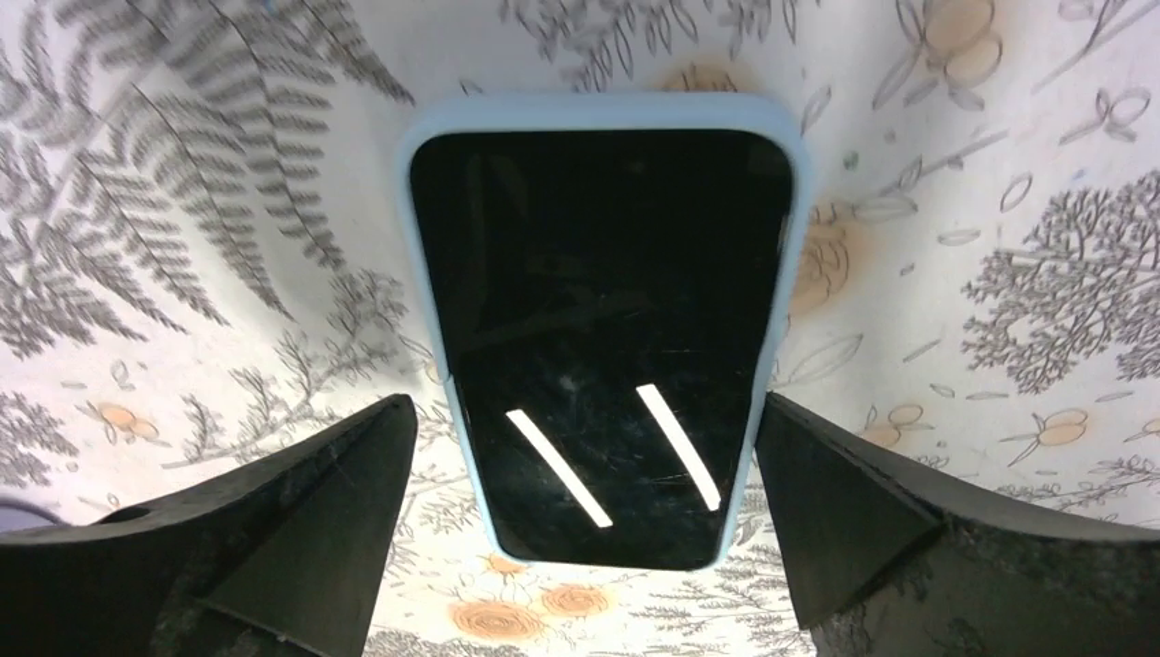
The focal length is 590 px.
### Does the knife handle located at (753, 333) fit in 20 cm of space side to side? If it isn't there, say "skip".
skip

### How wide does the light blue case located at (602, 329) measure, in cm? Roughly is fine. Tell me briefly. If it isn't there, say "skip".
The light blue case located at (602, 329): about 8 cm.

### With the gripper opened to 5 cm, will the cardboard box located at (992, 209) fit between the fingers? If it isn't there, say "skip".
skip

